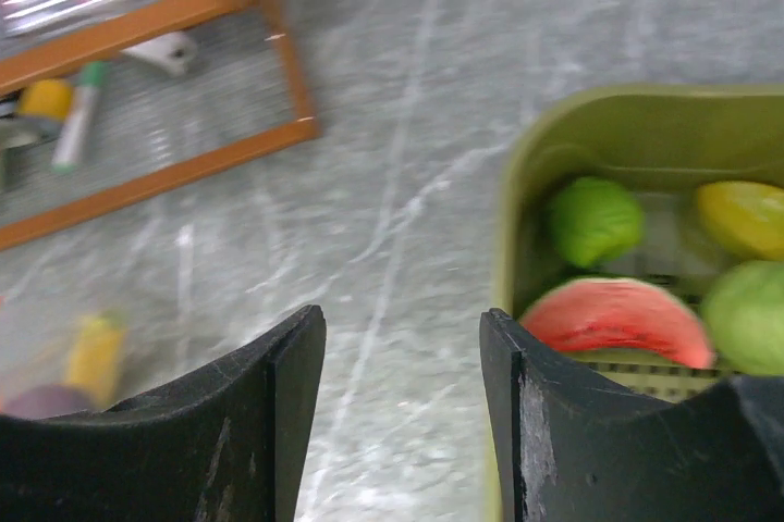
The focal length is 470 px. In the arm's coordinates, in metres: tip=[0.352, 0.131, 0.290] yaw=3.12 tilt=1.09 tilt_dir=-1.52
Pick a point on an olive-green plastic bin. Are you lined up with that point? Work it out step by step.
Olive-green plastic bin: at (665, 138)
Going straight down, the gripper lands at: (455, 346)
Gap right in the image ~ 0.152 m
Gap up in the image ~ 0.135 m
Image right, in the arm's axes = (cos(yaw), sin(yaw)) = (cos(3.12), sin(3.12)) = (-1.000, 0.022)
Image up, in the arm's axes = (-sin(yaw), cos(yaw)) = (-0.022, -1.000)
Move = gap right * image right + gap up * image up = 0.152 * (-1.000, 0.022) + 0.135 * (-0.022, -1.000) = (-0.155, -0.132) m
Goal = tip + move = (0.352, 0.131) + (-0.155, -0.132) = (0.197, -0.001) m
Distance to move = sqrt((-0.155)**2 + (-0.132)**2) = 0.204 m
Lined up (within 0.02 m)? 0.204 >= 0.02, so no
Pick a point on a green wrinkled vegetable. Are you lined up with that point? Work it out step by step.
Green wrinkled vegetable: at (595, 209)
Going straight down, the gripper lands at: (455, 346)
Gap right in the image ~ 0.108 m
Gap up in the image ~ 0.095 m
Image right, in the arm's axes = (cos(yaw), sin(yaw)) = (cos(3.12), sin(3.12)) = (-1.000, 0.022)
Image up, in the arm's axes = (-sin(yaw), cos(yaw)) = (-0.022, -1.000)
Move = gap right * image right + gap up * image up = 0.108 * (-1.000, 0.022) + 0.095 * (-0.022, -1.000) = (-0.110, -0.093) m
Goal = tip + move = (0.352, 0.131) + (-0.110, -0.093) = (0.242, 0.038) m
Distance to move = sqrt((-0.110)**2 + (-0.093)**2) = 0.144 m
Lined up (within 0.02 m)? 0.144 >= 0.02, so no
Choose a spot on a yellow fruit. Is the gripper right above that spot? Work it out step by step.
Yellow fruit: at (768, 225)
Going straight down, the gripper lands at: (455, 346)
Gap right in the image ~ 0.235 m
Gap up in the image ~ 0.084 m
Image right, in the arm's axes = (cos(yaw), sin(yaw)) = (cos(3.12), sin(3.12)) = (-1.000, 0.022)
Image up, in the arm's axes = (-sin(yaw), cos(yaw)) = (-0.022, -1.000)
Move = gap right * image right + gap up * image up = 0.235 * (-1.000, 0.022) + 0.084 * (-0.022, -1.000) = (-0.237, -0.079) m
Goal = tip + move = (0.352, 0.131) + (-0.237, -0.079) = (0.115, 0.052) m
Distance to move = sqrt((-0.237)**2 + (-0.079)**2) = 0.250 m
Lined up (within 0.02 m)? 0.250 >= 0.02, so no
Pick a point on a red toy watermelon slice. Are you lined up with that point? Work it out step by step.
Red toy watermelon slice: at (598, 312)
Going straight down, the gripper lands at: (455, 346)
Gap right in the image ~ 0.113 m
Gap up in the image ~ 0.023 m
Image right, in the arm's axes = (cos(yaw), sin(yaw)) = (cos(3.12), sin(3.12)) = (-1.000, 0.022)
Image up, in the arm's axes = (-sin(yaw), cos(yaw)) = (-0.022, -1.000)
Move = gap right * image right + gap up * image up = 0.113 * (-1.000, 0.022) + 0.023 * (-0.022, -1.000) = (-0.114, -0.021) m
Goal = tip + move = (0.352, 0.131) + (-0.114, -0.021) = (0.238, 0.110) m
Distance to move = sqrt((-0.114)**2 + (-0.021)**2) = 0.116 m
Lined up (within 0.02 m)? 0.116 >= 0.02, so no
